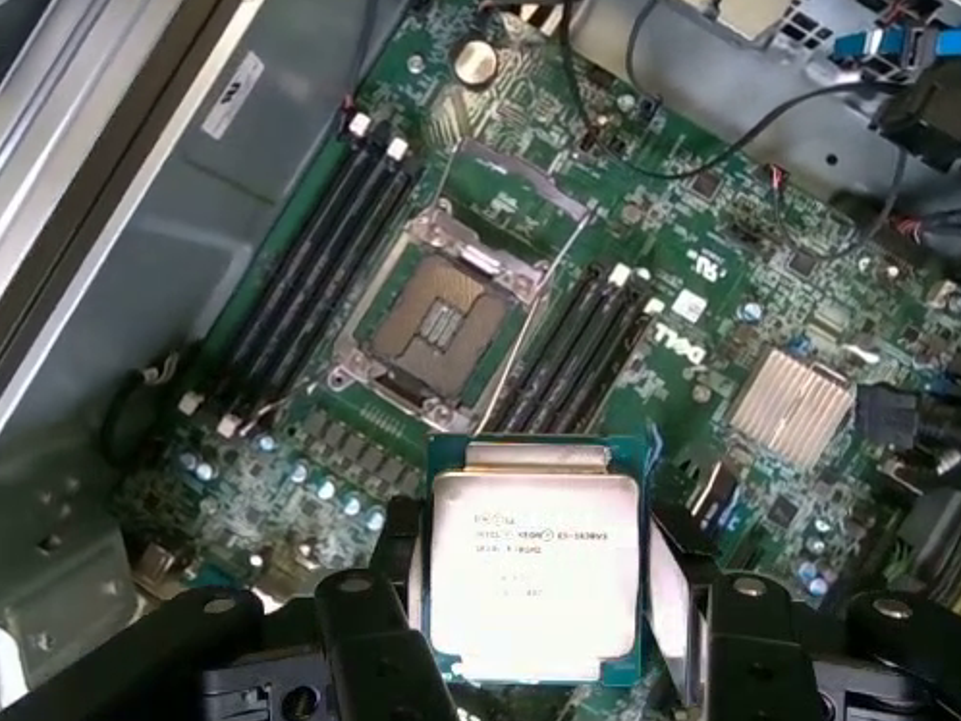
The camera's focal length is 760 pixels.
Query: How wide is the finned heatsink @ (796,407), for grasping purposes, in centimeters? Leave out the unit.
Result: 4.7
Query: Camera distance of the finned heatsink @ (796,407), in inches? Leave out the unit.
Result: 13.7
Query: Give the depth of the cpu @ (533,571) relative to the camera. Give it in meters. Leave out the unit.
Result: 0.139
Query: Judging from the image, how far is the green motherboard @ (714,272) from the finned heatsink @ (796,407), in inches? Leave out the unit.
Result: 2.8
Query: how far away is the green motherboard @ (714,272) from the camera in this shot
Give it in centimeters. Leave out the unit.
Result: 36.0
